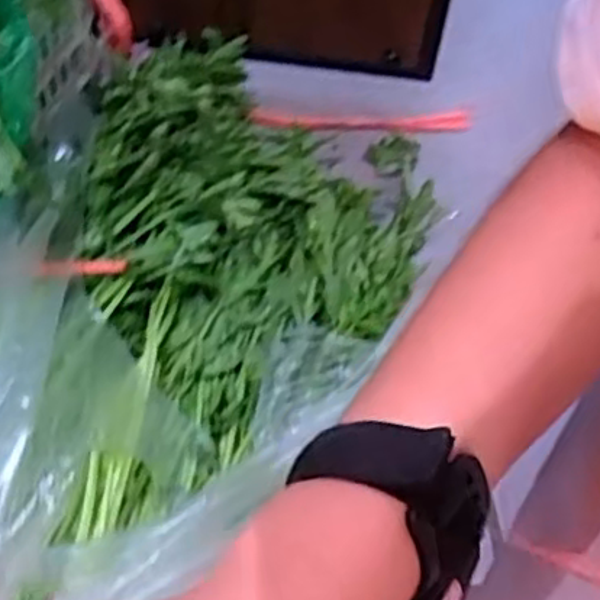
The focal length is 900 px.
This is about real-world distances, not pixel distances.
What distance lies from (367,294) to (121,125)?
11.30 inches

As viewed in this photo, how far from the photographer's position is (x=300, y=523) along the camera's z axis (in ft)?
0.853

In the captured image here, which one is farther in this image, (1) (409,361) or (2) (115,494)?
(2) (115,494)

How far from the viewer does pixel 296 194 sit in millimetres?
912

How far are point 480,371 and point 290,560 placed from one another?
0.295ft

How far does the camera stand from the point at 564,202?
32.7cm

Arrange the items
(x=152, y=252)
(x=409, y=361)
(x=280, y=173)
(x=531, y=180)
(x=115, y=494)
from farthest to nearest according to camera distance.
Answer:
(x=280, y=173), (x=152, y=252), (x=115, y=494), (x=531, y=180), (x=409, y=361)

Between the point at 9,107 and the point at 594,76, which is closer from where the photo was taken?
the point at 594,76

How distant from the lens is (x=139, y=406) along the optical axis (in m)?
0.778

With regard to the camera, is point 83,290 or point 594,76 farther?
point 83,290

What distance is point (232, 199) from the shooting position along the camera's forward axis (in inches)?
33.11

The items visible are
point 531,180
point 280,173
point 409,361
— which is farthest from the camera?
point 280,173

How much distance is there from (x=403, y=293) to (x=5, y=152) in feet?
1.282

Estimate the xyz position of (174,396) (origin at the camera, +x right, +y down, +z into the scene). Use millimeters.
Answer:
(-112, 86, 795)

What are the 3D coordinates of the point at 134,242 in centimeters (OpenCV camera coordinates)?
(-15.3, -5.2, 82.9)

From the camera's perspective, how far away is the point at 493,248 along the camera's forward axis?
33.6cm

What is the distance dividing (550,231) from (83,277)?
0.542 metres

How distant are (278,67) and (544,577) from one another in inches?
29.63

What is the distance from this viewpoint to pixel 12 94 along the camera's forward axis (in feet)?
2.444

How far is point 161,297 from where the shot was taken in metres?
0.823

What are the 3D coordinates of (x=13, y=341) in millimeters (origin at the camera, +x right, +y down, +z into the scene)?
(-218, 32, 681)

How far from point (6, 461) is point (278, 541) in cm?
39.8

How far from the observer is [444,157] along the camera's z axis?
101.6cm
